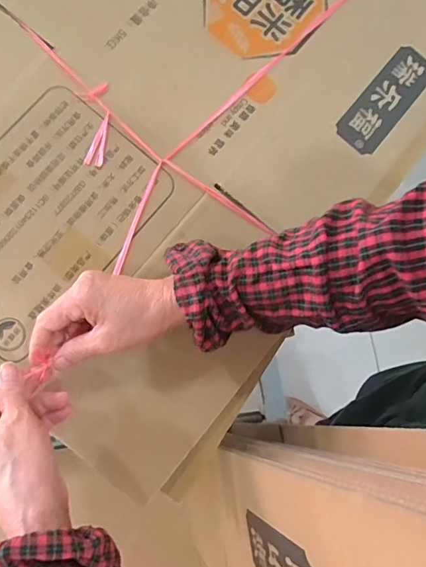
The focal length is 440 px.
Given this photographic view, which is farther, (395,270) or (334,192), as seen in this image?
(334,192)

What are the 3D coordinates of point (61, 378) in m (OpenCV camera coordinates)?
(-0.139, 0.087, 0.387)

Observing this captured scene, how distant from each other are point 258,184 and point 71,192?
0.185m

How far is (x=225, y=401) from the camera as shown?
1.342 feet

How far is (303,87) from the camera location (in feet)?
1.582

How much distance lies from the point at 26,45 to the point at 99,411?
1.208 feet

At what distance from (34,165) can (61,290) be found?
0.413ft

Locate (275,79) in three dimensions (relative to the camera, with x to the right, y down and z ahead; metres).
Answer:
(0.062, -0.212, 0.465)

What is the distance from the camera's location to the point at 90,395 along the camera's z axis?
1.296 feet

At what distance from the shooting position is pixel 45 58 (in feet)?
1.414

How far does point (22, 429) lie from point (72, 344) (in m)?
0.077

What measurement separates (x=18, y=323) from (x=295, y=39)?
407mm

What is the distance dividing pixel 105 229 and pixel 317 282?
209mm

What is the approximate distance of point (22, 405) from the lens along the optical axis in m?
0.313

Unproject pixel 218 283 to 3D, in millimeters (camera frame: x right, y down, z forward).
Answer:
(2, 0, 336)

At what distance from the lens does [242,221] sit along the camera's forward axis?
0.436 meters

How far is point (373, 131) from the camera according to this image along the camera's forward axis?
474 millimetres

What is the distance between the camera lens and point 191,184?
43.4 centimetres

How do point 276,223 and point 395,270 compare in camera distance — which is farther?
point 276,223

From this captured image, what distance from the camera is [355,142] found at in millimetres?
473
